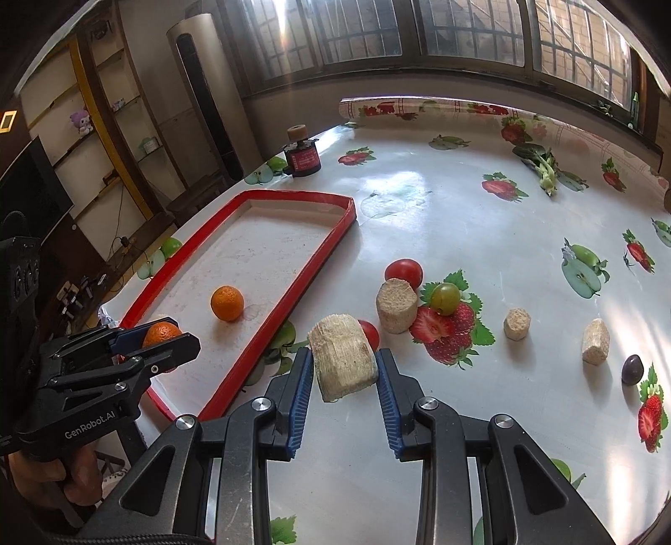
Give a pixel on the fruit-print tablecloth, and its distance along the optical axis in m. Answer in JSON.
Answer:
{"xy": [440, 218], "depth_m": 0.288}

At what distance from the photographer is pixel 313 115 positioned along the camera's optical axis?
4.862 feet

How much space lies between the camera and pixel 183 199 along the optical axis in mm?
1353

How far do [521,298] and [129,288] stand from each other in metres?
0.522

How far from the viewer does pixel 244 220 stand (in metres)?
0.368

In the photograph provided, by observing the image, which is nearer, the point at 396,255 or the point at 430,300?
the point at 430,300

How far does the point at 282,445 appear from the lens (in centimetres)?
6.3

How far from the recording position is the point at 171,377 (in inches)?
8.40

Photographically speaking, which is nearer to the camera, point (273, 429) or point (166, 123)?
point (273, 429)

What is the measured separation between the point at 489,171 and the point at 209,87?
1.892 metres

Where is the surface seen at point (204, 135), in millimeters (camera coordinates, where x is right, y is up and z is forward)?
(-1110, 1233, 1593)

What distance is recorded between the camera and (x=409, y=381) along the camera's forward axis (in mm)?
91

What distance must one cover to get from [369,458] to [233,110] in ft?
6.993

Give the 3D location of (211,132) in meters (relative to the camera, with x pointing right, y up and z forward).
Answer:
(-0.976, 1.165, 1.482)

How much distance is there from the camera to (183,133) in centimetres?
146.6

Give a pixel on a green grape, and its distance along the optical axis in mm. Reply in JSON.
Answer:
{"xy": [446, 297], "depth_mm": 197}

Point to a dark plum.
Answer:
(632, 369)

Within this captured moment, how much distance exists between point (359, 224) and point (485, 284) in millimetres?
164

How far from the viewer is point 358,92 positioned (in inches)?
47.16

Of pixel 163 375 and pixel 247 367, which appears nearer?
pixel 247 367
